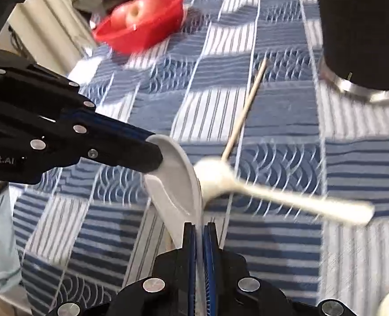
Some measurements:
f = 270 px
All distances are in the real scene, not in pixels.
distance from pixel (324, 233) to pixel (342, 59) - 15.5 centimetres
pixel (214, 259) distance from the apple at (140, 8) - 41.0 centimetres
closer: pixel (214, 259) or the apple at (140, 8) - Pixel (214, 259)
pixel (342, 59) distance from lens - 21.1 centimetres
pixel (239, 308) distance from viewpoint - 7.1 centimetres
